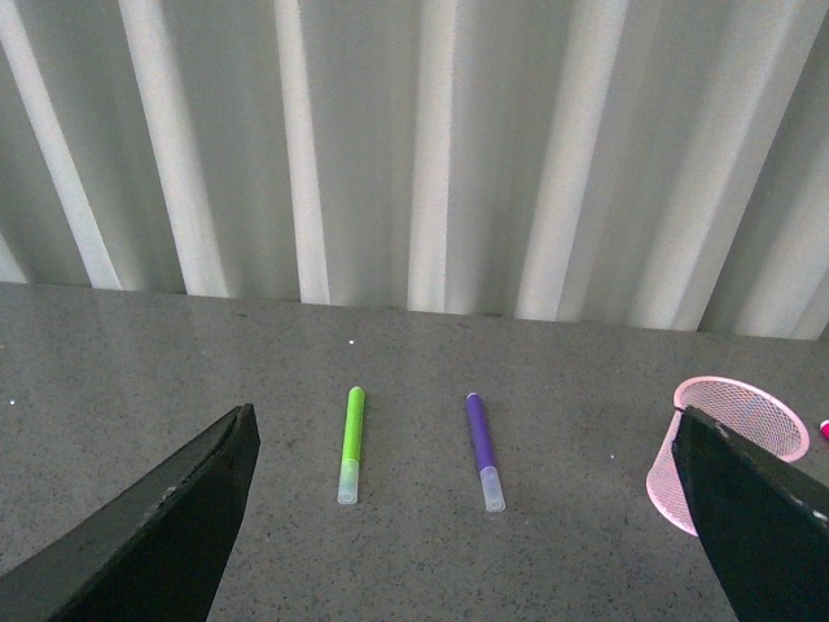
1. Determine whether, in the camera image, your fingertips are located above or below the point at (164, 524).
above
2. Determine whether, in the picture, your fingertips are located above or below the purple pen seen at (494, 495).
above
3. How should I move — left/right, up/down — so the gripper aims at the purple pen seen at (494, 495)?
5.8cm right, then 27.3cm down
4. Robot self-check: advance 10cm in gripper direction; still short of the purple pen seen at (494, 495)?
yep
